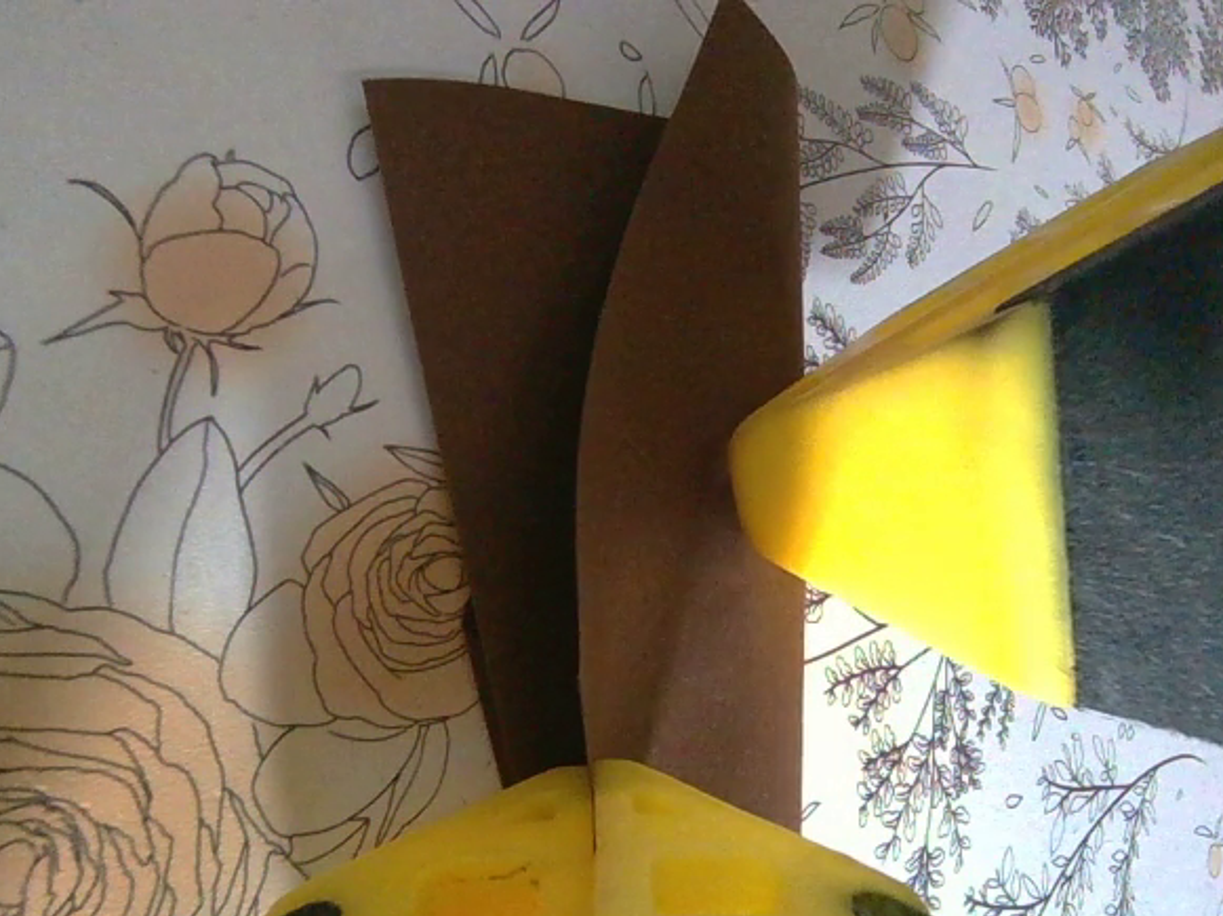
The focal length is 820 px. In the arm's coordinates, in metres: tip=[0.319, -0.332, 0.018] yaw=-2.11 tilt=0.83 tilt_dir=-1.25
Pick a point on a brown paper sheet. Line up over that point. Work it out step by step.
Brown paper sheet: pixel (514, 190)
Going straight down, the gripper lands at: (575, 801)
Offset right in the picture: about -0.011 m
Offset up in the picture: about 0.073 m
Picture right, in the arm's axes = (cos(yaw), sin(yaw)) = (cos(-2.11), sin(-2.11)) = (-0.513, -0.858)
Picture up, in the arm's axes = (-sin(yaw), cos(yaw)) = (0.858, -0.513)
Move = offset right * picture right + offset up * picture up = -0.011 * (-0.513, -0.858) + 0.073 * (0.858, -0.513) = (0.068, -0.028) m
Goal = tip + move = (0.319, -0.332) + (0.068, -0.028) = (0.387, -0.360) m
Distance to move = sqrt(0.068^2 + (-0.028)^2) = 0.074 m
Lined up before moving (within 0.02 m)? 0.074 >= 0.02, so no
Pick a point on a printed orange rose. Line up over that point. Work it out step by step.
Printed orange rose: pixel (89, 862)
Going straight down, the gripper lands at: (575, 801)
Offset right in the picture: about -0.051 m
Offset up in the picture: about 0.001 m
Picture right, in the arm's axes = (cos(yaw), sin(yaw)) = (cos(-2.11), sin(-2.11)) = (-0.513, -0.858)
Picture up, in the arm's axes = (-sin(yaw), cos(yaw)) = (0.858, -0.513)
Move = offset right * picture right + offset up * picture up = -0.051 * (-0.513, -0.858) + 0.001 * (0.858, -0.513) = (0.027, 0.043) m
Goal = tip + move = (0.319, -0.332) + (0.027, 0.043) = (0.346, -0.289) m
Distance to move = sqrt(0.027^2 + 0.043^2) = 0.051 m
Lined up before moving (within 0.02 m)? 0.051 >= 0.02, so no
